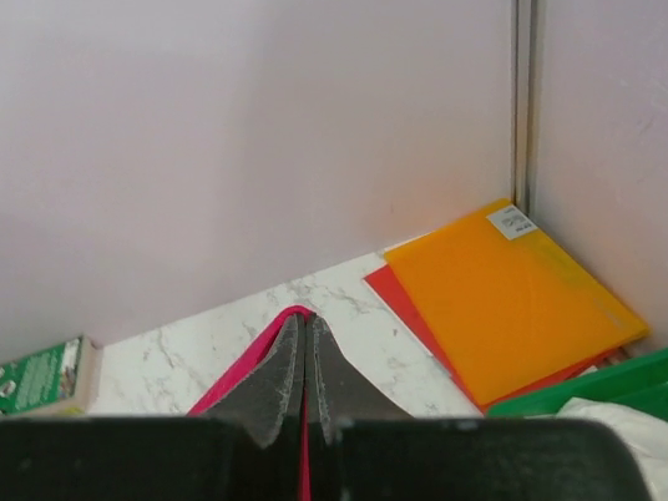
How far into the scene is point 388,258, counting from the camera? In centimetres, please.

The depth of point 388,258 is 83.2 centimetres.

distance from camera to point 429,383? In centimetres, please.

The estimated depth of point 429,383 from the camera is 67.5 centimetres.

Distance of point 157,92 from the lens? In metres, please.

The distance between the lens and point 157,92 is 0.599 metres.

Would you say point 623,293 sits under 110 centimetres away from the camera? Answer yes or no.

yes

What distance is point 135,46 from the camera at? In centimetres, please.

In this image, the depth of point 135,46 is roughly 55.8 centimetres.

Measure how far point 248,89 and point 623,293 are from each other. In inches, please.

The distance separating point 248,89 and point 623,293 is roughly 22.1 inches.

